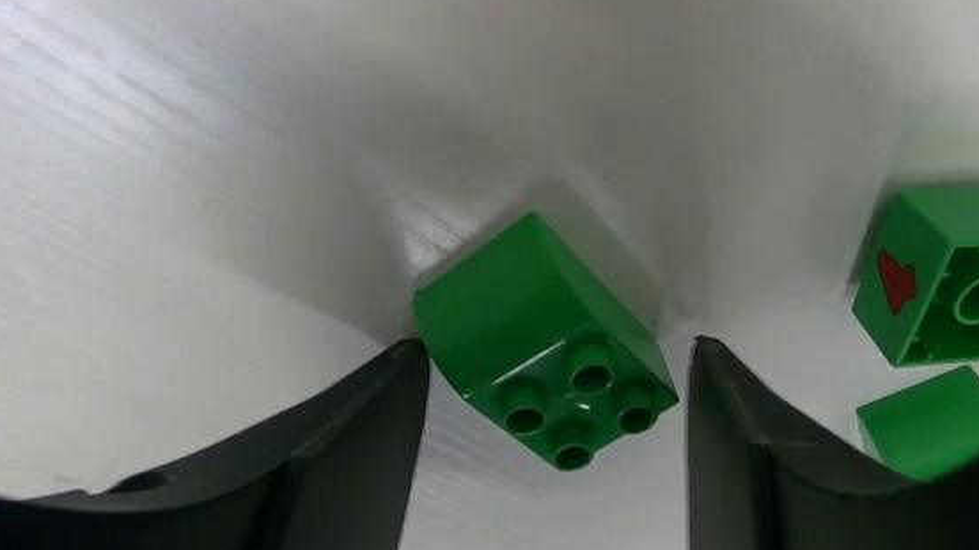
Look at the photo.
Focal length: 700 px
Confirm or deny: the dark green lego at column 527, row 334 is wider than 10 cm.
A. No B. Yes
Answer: A.
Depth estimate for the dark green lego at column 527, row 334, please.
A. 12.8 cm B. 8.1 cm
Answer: A.
